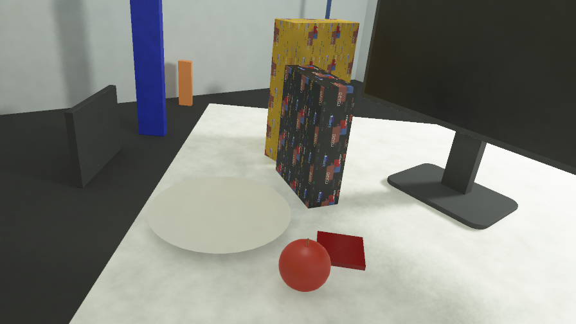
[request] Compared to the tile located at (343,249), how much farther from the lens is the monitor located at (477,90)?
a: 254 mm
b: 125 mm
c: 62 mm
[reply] b
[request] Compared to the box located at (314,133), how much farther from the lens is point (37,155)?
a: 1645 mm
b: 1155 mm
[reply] a
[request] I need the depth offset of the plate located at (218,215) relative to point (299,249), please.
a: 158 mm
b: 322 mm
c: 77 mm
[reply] a
